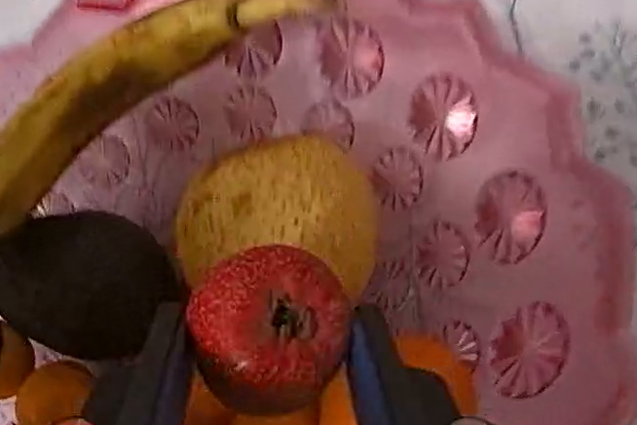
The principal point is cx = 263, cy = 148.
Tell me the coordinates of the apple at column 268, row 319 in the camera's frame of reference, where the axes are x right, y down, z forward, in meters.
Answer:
0.000, 0.028, 0.105
